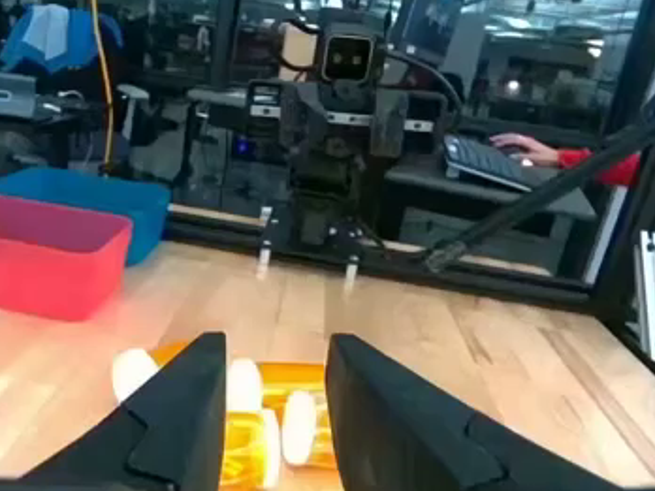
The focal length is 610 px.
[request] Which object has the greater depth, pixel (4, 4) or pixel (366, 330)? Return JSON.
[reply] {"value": "pixel (4, 4)"}
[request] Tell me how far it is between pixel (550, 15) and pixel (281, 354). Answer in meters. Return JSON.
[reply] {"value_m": 3.10}
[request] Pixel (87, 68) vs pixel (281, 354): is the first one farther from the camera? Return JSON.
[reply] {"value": true}
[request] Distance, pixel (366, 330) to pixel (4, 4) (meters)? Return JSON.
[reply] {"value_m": 3.22}
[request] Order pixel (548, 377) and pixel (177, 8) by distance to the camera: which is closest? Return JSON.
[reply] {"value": "pixel (548, 377)"}
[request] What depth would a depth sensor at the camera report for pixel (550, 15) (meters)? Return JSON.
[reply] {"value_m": 3.17}
